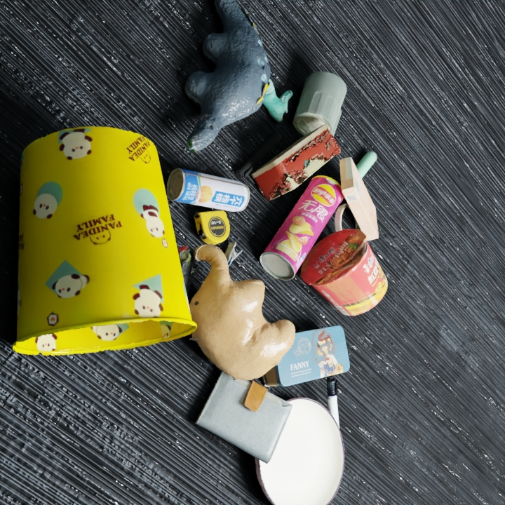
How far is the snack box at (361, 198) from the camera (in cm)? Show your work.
Edge pixels: (341, 159), (375, 239)
Real size across the view ~ 16.9 cm
Size in pixels = sqrt((375 - 341)**2 + (239 - 159)**2) = 87 px
Focal length ~ 640 px
Depth = focal length * real size / size in pixels = 640 * 16.9 / 87 = 124.3 cm
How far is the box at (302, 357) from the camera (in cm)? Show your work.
Edge pixels: (263, 378), (349, 358)
Real size across the view ~ 15.2 cm
Size in pixels = sqrt((349 - 263)**2 + (378 - 358)**2) = 88 px
Depth = focal length * real size / size in pixels = 640 * 15.2 / 88 = 110.5 cm
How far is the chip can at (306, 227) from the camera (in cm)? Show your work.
Edge pixels: (334, 179), (270, 275)
Real size across the view ~ 21.0 cm
Size in pixels = sqrt((334 - 270)**2 + (275 - 179)**2) = 115 px
Depth = focal length * real size / size in pixels = 640 * 21.0 / 115 = 116.9 cm
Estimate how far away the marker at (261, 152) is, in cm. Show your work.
Edge pixels: (279, 132), (236, 176)
Real size across the view ~ 11.2 cm
Size in pixels = sqrt((279 - 236)**2 + (176 - 132)**2) = 62 px
Depth = focal length * real size / size in pixels = 640 * 11.2 / 62 = 115.6 cm
